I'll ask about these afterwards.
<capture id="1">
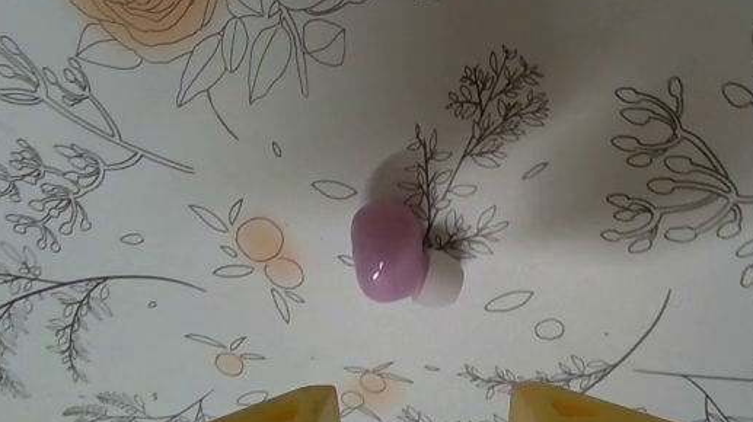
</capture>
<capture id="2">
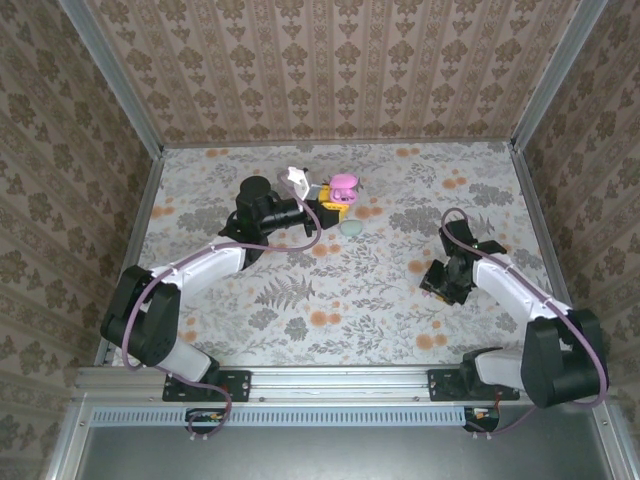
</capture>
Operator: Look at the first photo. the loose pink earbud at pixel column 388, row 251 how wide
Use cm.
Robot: 1.9 centimetres
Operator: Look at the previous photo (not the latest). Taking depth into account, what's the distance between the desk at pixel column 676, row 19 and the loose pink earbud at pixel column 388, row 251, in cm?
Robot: 6.6 centimetres
